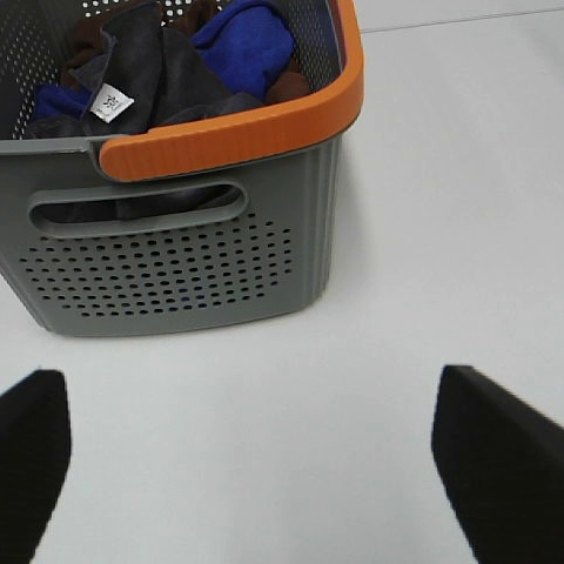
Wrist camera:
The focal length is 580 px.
- If a pan meant to centre the dark charcoal towel at pixel [150, 73] went the right way but far too far, which edge of the view would the dark charcoal towel at pixel [150, 73] drift toward, left or right?
- Right.
- With the camera held level facing south, which way from centre lies the small white tag at pixel [111, 105], east or west?
- East.
